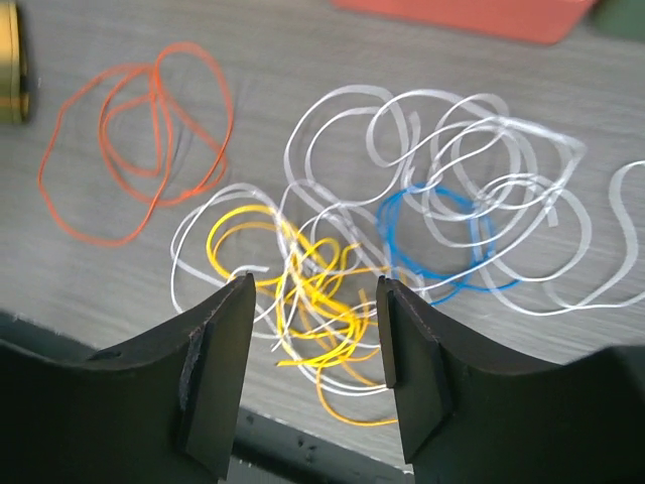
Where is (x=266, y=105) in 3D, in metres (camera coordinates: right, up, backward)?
(-0.047, 0.111, -0.321)

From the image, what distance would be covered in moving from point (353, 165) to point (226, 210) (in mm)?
111

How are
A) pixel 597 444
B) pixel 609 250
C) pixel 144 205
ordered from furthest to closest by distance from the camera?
pixel 144 205 → pixel 609 250 → pixel 597 444

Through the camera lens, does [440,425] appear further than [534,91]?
No

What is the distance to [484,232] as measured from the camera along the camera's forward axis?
0.288 metres

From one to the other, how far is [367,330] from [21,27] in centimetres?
41.9

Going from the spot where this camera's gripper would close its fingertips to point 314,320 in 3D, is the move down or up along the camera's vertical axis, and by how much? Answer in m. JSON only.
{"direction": "down", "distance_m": 0.044}

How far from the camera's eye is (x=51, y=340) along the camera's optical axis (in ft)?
1.209

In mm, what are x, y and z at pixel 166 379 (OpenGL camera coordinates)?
(-27, -24, -68)

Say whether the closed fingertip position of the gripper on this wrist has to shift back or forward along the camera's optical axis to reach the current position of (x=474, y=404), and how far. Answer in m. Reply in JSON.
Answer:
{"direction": "back", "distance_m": 0.090}

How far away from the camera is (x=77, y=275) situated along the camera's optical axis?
0.355 meters

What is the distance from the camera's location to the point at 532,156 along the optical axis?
0.927 feet

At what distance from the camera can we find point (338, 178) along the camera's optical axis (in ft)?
1.016

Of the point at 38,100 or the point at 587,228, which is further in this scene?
the point at 38,100

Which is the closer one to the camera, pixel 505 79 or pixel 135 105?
pixel 505 79

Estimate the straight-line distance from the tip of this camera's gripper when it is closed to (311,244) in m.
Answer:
0.164

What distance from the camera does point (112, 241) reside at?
0.348 metres

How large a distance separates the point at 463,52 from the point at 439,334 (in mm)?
270

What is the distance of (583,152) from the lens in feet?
0.907

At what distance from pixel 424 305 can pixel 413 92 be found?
0.759 ft

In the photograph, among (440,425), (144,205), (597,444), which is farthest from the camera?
(144,205)

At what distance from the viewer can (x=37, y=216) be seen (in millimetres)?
363

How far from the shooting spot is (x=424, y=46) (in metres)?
0.297

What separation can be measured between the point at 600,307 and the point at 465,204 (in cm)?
11.7

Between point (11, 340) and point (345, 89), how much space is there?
0.390 metres

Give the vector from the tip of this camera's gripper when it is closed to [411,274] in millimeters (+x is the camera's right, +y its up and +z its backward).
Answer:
(69, -7, -149)

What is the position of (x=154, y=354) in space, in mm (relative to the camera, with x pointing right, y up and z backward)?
(-32, -21, -74)
